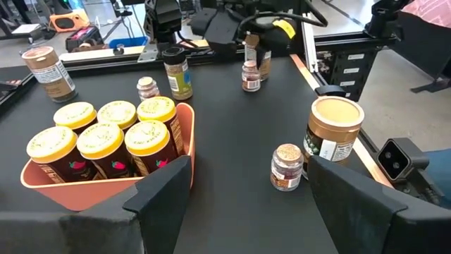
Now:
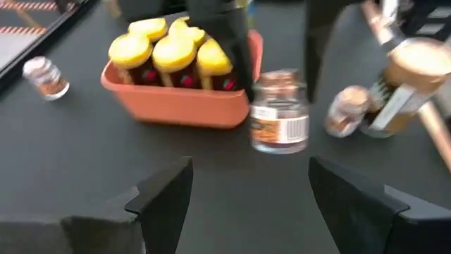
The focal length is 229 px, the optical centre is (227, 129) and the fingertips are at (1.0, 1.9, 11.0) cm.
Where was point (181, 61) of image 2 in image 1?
[110, 146]
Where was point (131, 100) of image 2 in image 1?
[59, 195]
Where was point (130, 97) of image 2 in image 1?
[57, 192]
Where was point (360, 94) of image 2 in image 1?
[294, 150]
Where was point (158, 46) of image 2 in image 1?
[83, 136]
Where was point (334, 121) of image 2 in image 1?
[277, 177]
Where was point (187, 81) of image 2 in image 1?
[118, 165]
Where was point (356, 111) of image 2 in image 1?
[294, 165]
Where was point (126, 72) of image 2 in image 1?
[50, 168]
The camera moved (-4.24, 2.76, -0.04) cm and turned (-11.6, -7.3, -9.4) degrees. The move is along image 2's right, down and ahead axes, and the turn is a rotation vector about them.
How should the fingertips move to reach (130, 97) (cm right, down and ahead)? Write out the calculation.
In image 1: (57, 192)
Lens distortion: small
Corrected for the turn = (57, 192) rotated by (11.6, 7.3, 9.4) degrees = (98, 118)
Disparity in x = 98 − 130 = -32 px
Pixels from centre = 98 − 227 = -129 px
Depth = (focal length × move right − pixels from centre × move ahead) / disparity = (229 × (-4.24) − (-129) × (-0.04)) / (-32) = (-970.96 − 5.16) / (-32) = -976.12 / (-32) = 30.5 cm
Right of the camera = (x − centre x) × depth / focal length = (130 − 227) × 30.5 / 229 = -12.9 cm
Down from the camera = (y − centre y) × depth / focal length = (97 − 129) × 30.5 / 229 = -4.3 cm
From the fingertips = (right, down, depth) − fingertips = (-12.9, -4.3, 30.5) − (1.0, 1.9, 11.0) = (-13.9, -6.2, 19.5) cm
Between the fingers? no
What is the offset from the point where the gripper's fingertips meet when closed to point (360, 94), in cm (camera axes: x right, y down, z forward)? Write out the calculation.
In image 1: (294, 150)
Lens distortion: small
Corrected for the turn = (294, 150) rotated by (11.6, 7.3, 9.4) degrees = (326, 117)
Disparity in x = 326 − 360 = -34 px
Pixels from centre = 326 − 227 = 99 px
Depth = (focal length × move right − pixels from centre × move ahead) / disparity = (229 × (-4.24) − 99 × (-0.04)) / (-34) = (-970.96 − (-3.96)) / (-34) = -967 / (-34) = 28.4 cm
Right of the camera ≈ 16.7 cm
Down from the camera ≈ -4.3 cm
From the fingertips = (right, down, depth) − fingertips = (16.7, -4.3, 28.4) − (1.0, 1.9, 11.0) = (15.7, -6.2, 17.4) cm
Between the fingers? no
